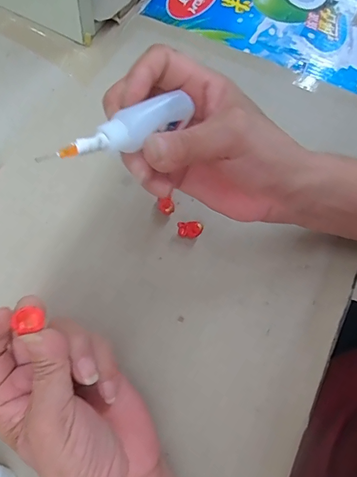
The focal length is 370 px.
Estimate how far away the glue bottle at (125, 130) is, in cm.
20.4
